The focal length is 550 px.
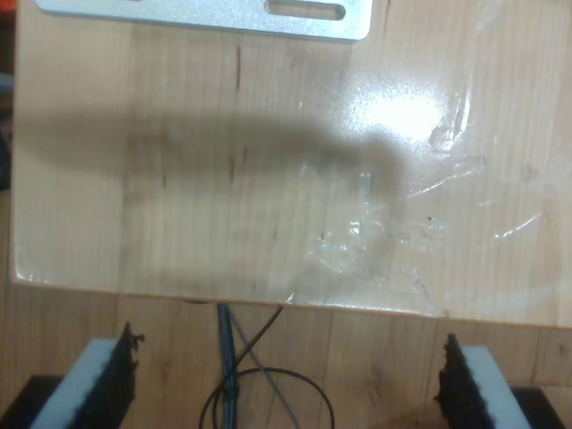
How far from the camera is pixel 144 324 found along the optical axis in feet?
2.874

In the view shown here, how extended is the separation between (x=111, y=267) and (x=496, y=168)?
165mm

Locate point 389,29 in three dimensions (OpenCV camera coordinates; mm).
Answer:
(41, -74, 221)

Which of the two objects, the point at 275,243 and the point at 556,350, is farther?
the point at 556,350

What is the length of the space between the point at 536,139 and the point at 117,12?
0.575ft

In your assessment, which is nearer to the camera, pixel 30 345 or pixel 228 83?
pixel 228 83

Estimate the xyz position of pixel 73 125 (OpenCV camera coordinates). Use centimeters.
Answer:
(-8.3, -3.5, 21.8)

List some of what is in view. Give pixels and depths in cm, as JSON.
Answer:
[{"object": "aluminium bracket", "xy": [214, 16], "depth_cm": 21.1}]

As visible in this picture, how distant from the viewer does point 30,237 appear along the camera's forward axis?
8.78 inches

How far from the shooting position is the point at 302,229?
23.0cm

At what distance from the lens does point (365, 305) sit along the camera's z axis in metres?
0.235

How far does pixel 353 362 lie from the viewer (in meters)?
0.897

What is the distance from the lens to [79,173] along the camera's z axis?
0.725ft

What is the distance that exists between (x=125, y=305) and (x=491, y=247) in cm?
72.9

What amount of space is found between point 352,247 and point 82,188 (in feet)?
0.369

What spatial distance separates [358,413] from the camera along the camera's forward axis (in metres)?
0.914

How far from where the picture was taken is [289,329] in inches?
34.83
